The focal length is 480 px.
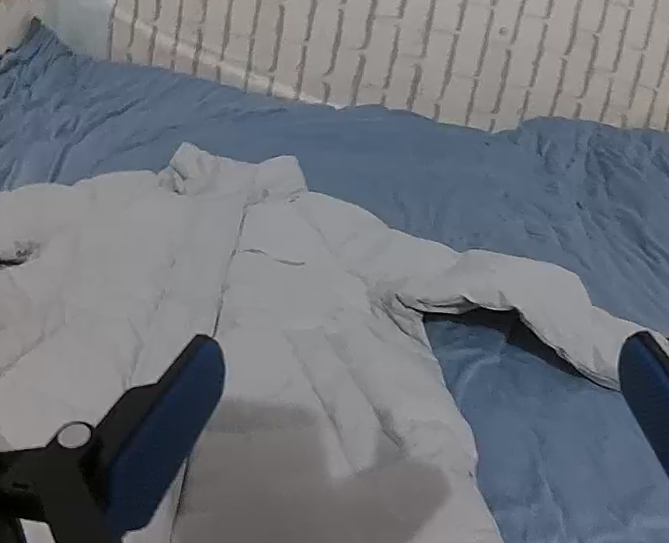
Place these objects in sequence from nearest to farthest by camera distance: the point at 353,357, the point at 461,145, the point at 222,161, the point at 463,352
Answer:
1. the point at 353,357
2. the point at 463,352
3. the point at 222,161
4. the point at 461,145

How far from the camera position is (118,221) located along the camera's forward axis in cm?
55.8

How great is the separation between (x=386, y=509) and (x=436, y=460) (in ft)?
0.19

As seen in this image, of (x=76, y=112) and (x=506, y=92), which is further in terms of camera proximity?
(x=506, y=92)

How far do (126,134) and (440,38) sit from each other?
33.46 inches

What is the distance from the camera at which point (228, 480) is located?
0.987ft

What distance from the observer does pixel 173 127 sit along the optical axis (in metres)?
0.98

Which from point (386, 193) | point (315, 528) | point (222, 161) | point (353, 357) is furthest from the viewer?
point (386, 193)

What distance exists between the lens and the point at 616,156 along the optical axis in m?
1.01

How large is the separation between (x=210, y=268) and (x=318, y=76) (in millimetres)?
928

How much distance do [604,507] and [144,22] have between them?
156.3cm

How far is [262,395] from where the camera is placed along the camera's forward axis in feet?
1.23

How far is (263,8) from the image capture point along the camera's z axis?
1.19m

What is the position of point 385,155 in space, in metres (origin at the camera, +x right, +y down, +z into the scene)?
(0.107, -0.246, 0.990)

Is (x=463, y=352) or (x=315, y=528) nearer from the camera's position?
(x=315, y=528)

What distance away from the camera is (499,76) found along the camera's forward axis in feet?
3.89

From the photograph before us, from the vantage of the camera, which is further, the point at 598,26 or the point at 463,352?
the point at 598,26

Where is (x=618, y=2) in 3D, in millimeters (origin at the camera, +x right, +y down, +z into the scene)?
(780, -743, 1004)

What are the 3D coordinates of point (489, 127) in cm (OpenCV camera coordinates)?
(43.7, -40.7, 126.4)

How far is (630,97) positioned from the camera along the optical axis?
112.8cm

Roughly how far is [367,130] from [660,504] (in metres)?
0.97

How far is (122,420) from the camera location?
8.6 centimetres

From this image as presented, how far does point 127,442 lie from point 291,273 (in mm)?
458
